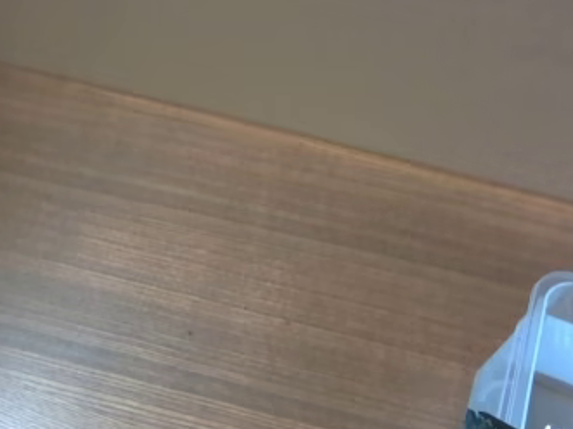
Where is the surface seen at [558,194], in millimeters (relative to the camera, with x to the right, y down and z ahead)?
(215, -15, 495)

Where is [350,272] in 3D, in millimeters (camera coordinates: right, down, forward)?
(45, 43, 427)

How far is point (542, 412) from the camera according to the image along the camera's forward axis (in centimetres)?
37.8

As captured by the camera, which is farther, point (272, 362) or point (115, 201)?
point (115, 201)

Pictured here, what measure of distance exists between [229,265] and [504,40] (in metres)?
0.240

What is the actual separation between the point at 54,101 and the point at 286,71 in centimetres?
21.9

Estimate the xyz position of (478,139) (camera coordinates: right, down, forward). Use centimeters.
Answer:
(14.7, -5.8, 47.3)

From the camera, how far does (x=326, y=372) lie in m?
0.375

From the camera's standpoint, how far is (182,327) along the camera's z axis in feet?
1.248

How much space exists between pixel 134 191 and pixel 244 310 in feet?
0.457

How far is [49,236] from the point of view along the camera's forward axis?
0.412 metres

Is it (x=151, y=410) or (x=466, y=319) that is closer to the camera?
(x=151, y=410)

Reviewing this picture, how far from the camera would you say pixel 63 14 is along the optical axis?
46.6 centimetres

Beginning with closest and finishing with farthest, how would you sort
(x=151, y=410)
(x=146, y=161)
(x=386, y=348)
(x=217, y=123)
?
(x=151, y=410)
(x=386, y=348)
(x=146, y=161)
(x=217, y=123)

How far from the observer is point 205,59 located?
470 millimetres

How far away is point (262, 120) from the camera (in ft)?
1.668

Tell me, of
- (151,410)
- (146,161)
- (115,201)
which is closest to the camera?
(151,410)

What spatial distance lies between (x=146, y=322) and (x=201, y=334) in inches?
1.56

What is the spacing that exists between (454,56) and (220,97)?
190mm

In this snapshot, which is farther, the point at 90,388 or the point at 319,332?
the point at 319,332

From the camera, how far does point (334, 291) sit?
1.361 feet

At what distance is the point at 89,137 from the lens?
0.480 meters

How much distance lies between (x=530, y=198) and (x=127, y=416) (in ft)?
1.185
